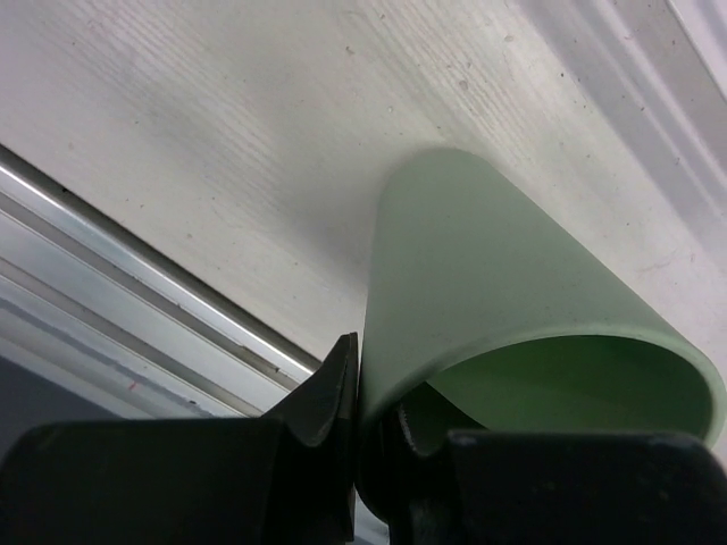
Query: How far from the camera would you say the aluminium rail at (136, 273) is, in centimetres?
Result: 20.6 centimetres.
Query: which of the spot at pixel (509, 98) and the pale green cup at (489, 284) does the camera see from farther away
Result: The spot at pixel (509, 98).
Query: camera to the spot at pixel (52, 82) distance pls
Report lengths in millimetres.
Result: 171 millimetres.
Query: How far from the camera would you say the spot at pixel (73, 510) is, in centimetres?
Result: 3.0 centimetres.
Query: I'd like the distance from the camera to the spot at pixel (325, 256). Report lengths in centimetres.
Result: 21.8 centimetres.
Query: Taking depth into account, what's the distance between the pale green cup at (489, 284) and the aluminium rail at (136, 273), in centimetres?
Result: 17.3 centimetres.
